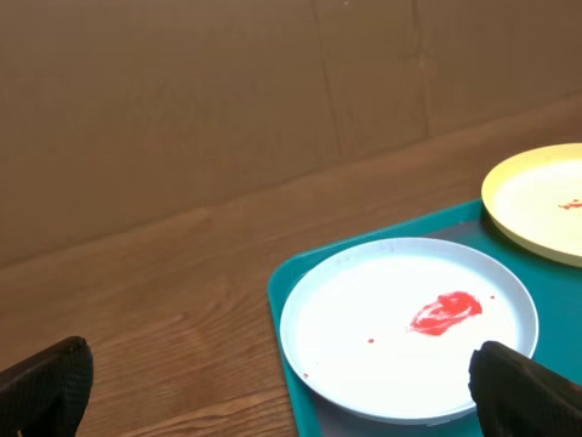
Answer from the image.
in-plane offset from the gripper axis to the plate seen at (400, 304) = Right: 9.8 cm / down: 13.4 cm.
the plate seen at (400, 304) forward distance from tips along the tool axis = 19.2 cm.
